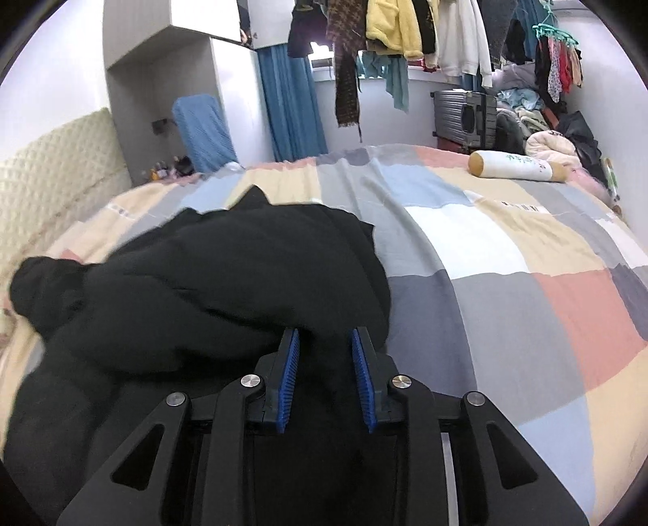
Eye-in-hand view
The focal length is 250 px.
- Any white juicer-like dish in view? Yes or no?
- no
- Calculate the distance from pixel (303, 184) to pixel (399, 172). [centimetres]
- Approximately 22 cm.
